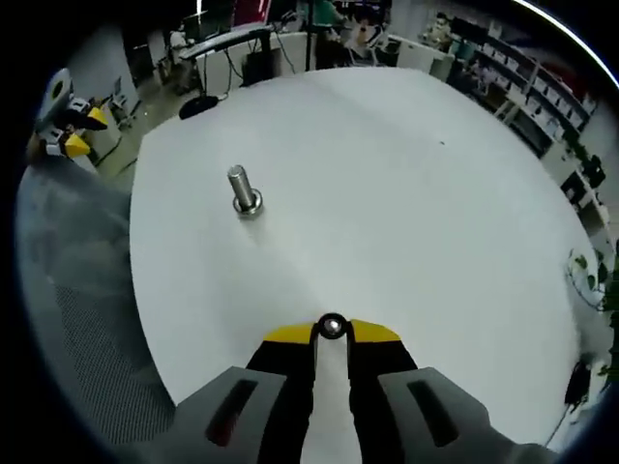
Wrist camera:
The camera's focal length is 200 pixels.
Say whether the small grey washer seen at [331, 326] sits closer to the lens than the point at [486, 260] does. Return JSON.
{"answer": true}
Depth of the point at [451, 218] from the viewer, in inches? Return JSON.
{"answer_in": 10.1}
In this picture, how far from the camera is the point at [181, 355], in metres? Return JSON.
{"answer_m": 0.149}
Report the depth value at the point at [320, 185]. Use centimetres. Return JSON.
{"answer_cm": 26.8}
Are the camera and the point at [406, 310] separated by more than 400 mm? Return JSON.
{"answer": false}
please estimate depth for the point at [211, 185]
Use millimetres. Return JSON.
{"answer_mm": 262}
